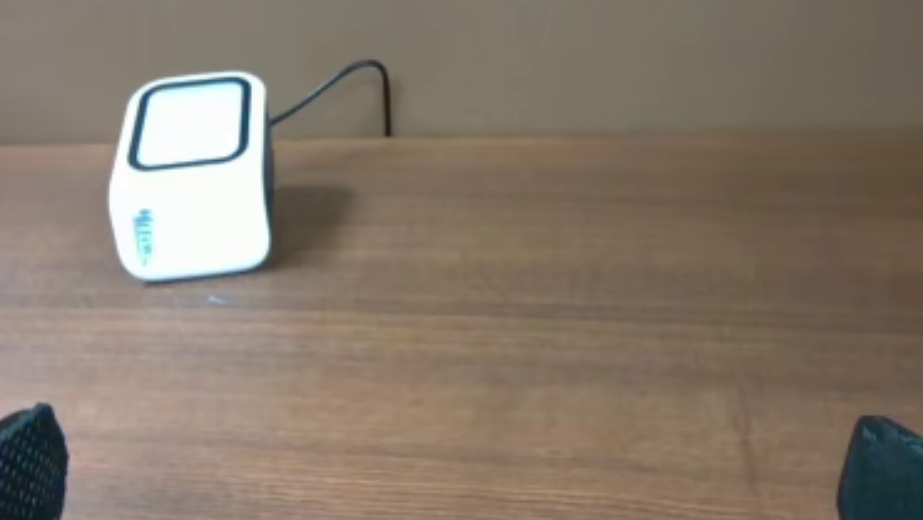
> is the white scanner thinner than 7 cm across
nope
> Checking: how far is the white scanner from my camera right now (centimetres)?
47 cm
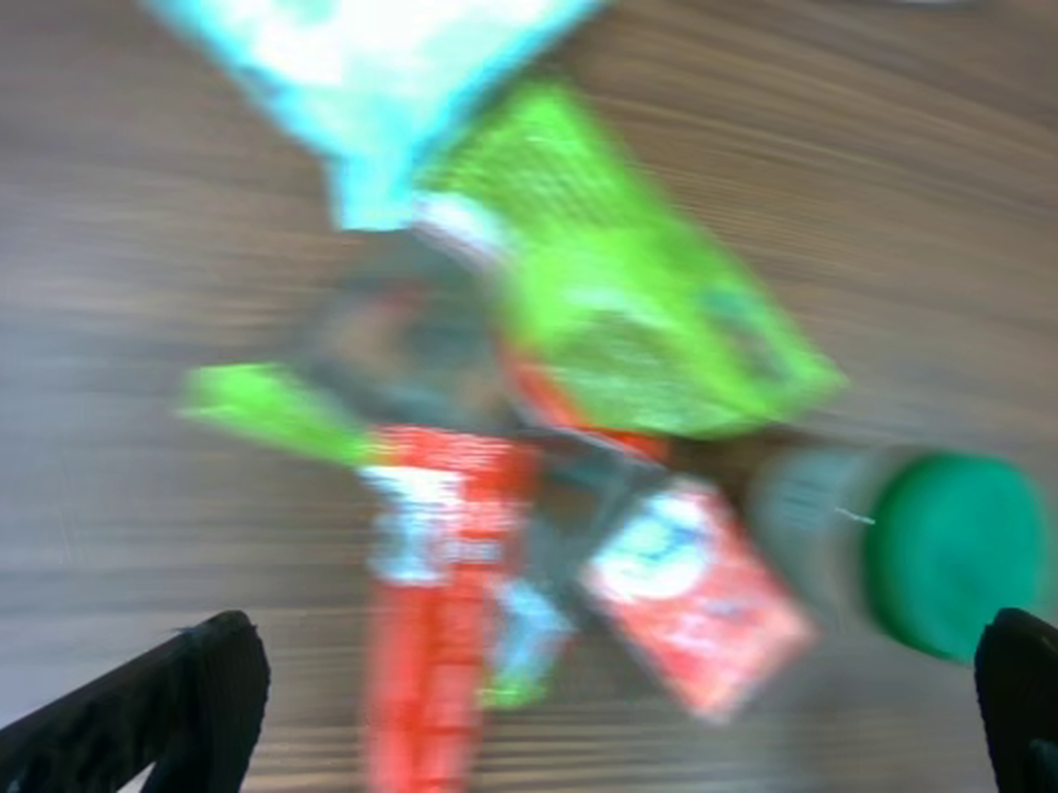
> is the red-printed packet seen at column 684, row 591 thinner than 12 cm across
yep
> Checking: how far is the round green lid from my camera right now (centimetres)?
22 cm
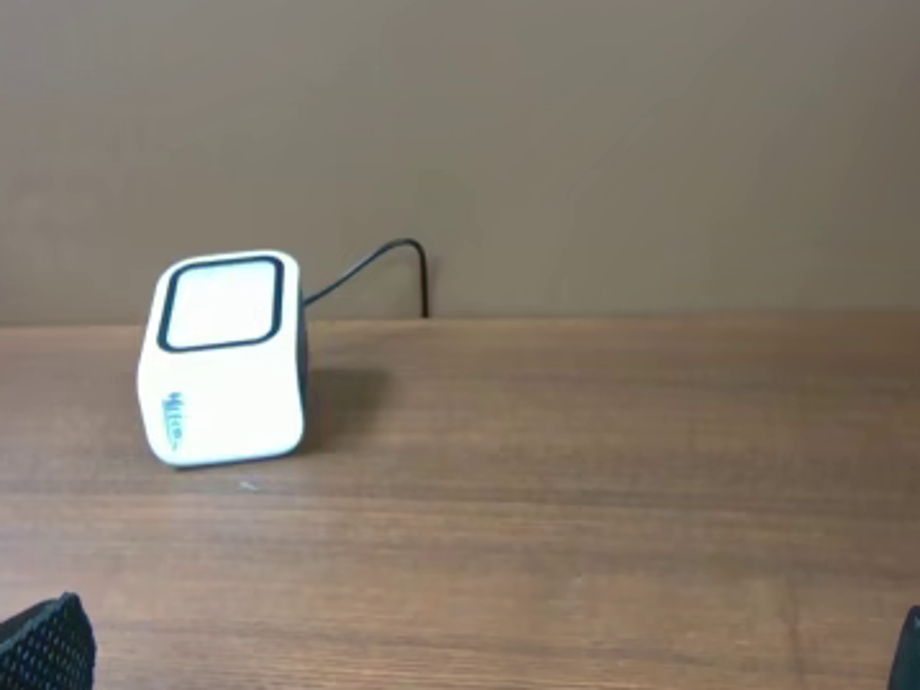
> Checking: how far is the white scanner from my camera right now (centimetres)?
47 cm
